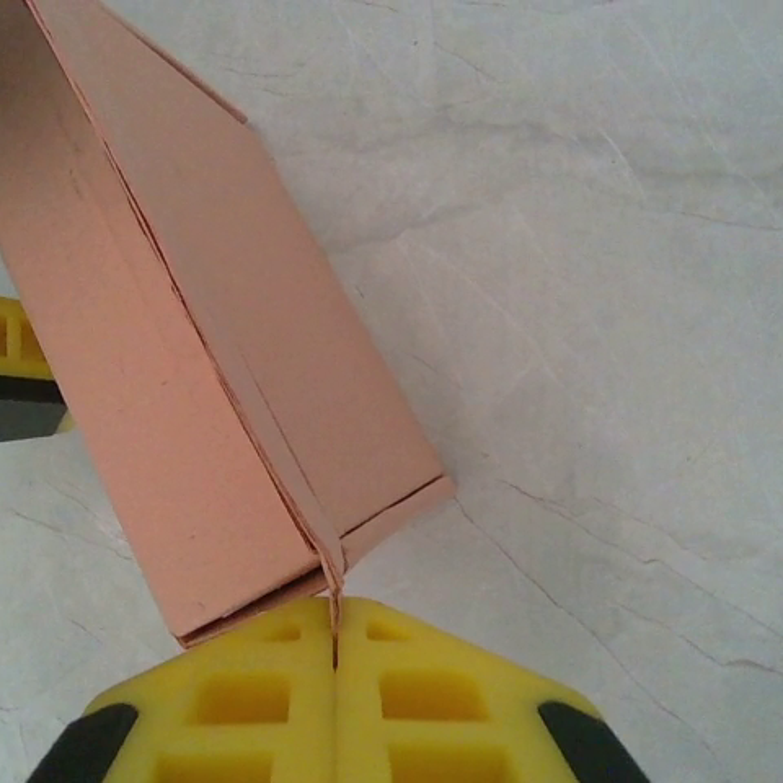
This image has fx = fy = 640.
Operator: If you want to line up with the salmon-orange thin-card paper box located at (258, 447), is it a left or a right move? Answer in a sentence.
Robot: Pretty sure it's left.
Operator: With 1.7 inches more along my pointing direction, would I still be short of the salmon-orange thin-card paper box?
Robot: no
Operator: How much do I need to move up or down, in my own frame, to center the gripper on the salmon-orange thin-card paper box, in inches? Tell me briefly.
Robot: Approximately 0.7 inches up.
